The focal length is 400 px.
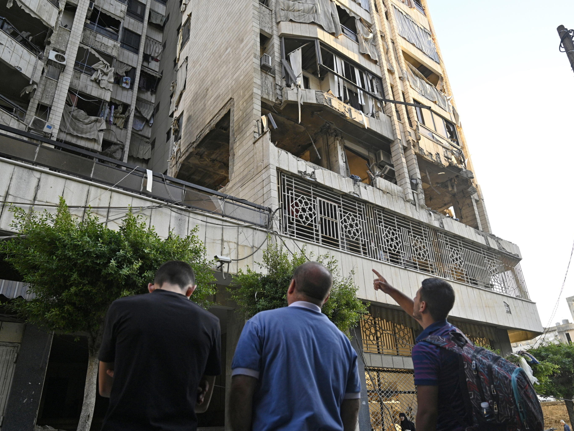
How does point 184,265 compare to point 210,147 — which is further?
point 210,147

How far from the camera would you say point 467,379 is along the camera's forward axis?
237cm

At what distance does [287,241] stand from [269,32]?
8.43 meters

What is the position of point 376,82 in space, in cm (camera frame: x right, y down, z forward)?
(374, -551, 1671)

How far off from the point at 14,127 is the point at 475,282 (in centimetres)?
1840

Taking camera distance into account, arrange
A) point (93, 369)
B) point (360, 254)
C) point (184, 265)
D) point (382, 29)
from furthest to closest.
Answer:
1. point (382, 29)
2. point (360, 254)
3. point (93, 369)
4. point (184, 265)

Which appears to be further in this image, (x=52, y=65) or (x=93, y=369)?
(x=52, y=65)

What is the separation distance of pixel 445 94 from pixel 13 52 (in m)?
19.1

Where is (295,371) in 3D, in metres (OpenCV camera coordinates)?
(0.05, 0.80, 2.06)

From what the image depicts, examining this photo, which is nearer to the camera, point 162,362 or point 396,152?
point 162,362

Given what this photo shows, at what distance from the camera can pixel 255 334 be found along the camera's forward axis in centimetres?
213

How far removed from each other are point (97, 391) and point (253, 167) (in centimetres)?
720

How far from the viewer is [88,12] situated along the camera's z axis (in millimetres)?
21794

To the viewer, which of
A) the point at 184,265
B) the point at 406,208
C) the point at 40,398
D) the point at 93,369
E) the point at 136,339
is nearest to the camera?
the point at 136,339

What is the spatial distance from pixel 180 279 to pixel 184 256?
4.57m

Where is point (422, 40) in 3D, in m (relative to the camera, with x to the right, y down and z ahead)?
(6.88, -8.91, 20.42)

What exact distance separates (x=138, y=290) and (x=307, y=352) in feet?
16.0

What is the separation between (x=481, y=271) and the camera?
15334mm

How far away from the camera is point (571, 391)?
1723 centimetres

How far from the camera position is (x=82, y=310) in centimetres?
642

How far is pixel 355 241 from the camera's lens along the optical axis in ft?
39.0

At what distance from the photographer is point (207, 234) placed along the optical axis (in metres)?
9.30

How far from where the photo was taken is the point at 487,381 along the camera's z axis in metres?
2.33
